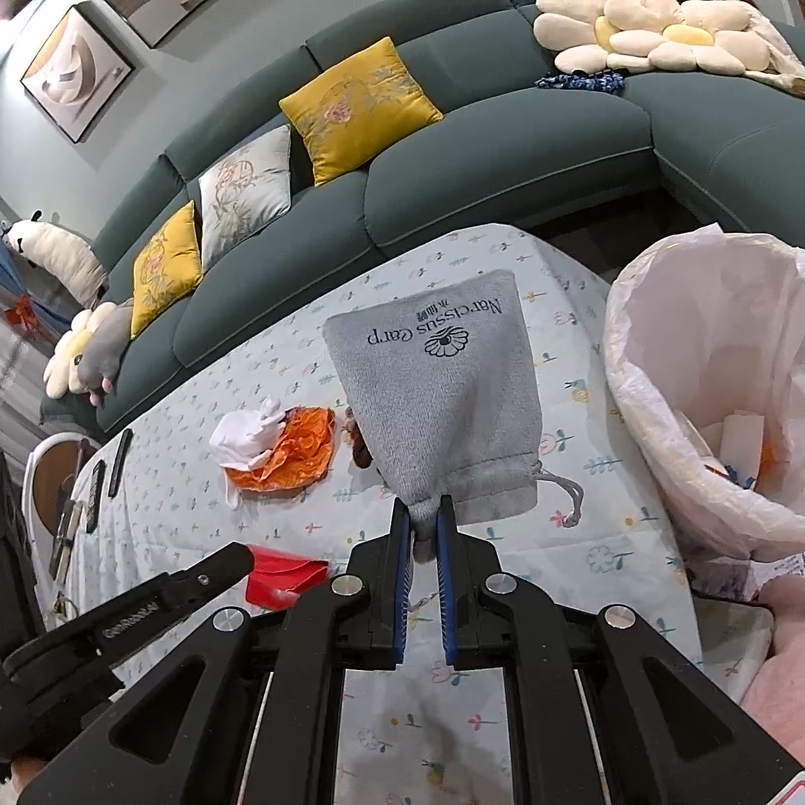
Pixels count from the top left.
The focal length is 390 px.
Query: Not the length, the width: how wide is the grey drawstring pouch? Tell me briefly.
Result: 6.1 cm, roughly.
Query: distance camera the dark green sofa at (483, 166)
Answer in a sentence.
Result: It's roughly 66.2 cm from the lens.
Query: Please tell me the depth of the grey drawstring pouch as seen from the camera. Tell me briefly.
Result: Depth: 11.5 cm.
